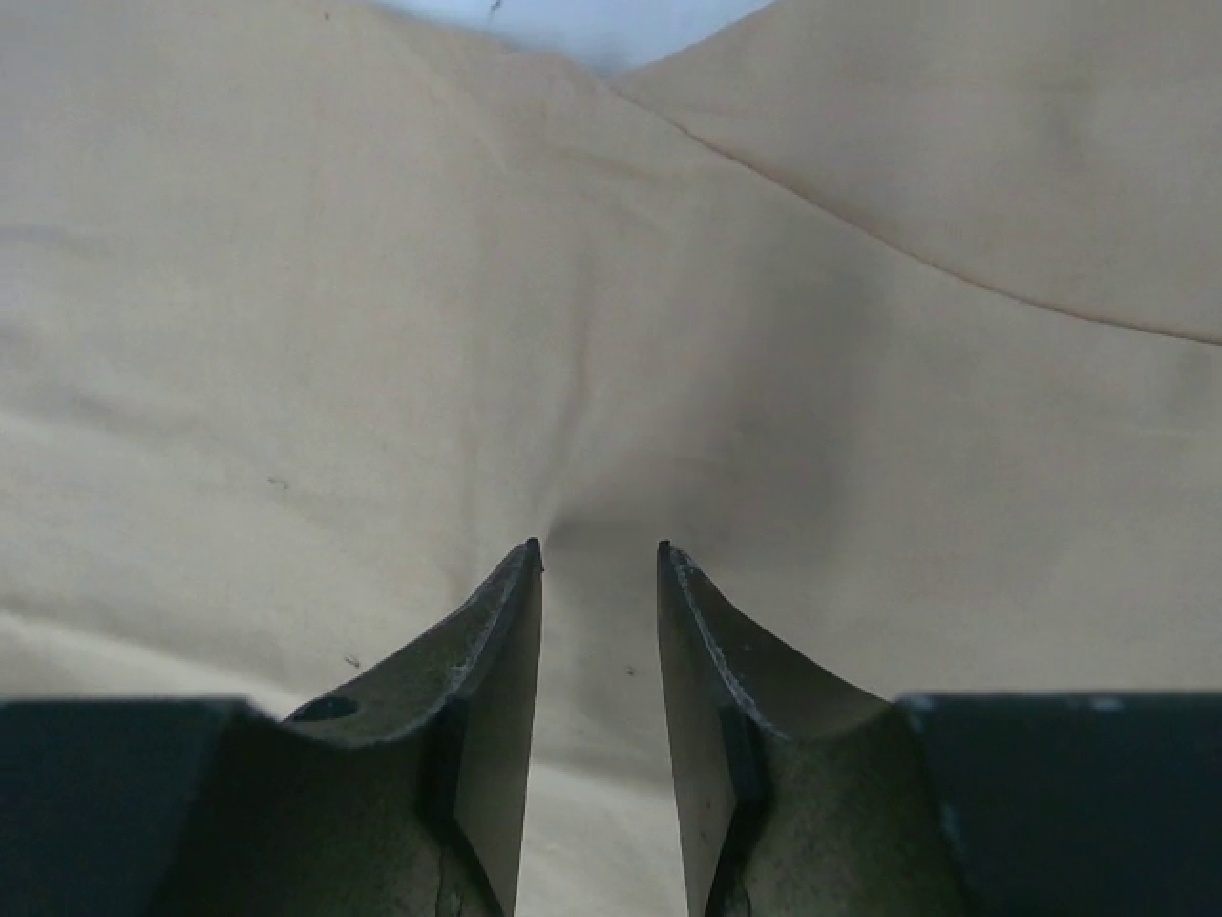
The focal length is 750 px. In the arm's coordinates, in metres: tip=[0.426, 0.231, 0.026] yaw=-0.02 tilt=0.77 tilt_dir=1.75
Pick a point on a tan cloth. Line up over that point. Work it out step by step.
Tan cloth: at (379, 297)
Where the gripper would land: (605, 555)
Error right in the image ≈ -0.048 m
Error up in the image ≈ 0.054 m
Image right, in the arm's axes = (cos(yaw), sin(yaw)) = (cos(-0.02), sin(-0.02)) = (1.000, -0.020)
Image up, in the arm's axes = (-sin(yaw), cos(yaw)) = (0.020, 1.000)
Move = error right × image right + error up × image up = -0.048 × (1.000, -0.020) + 0.054 × (0.020, 1.000) = (-0.047, 0.055) m
Target = tip + move = (0.426, 0.231) + (-0.047, 0.055) = (0.379, 0.286) m
Length of the move = √((-0.047)² + 0.055²) = 0.072 m
Lined up before the move (within 0.02 m)? 0.072 ≥ 0.02, so no
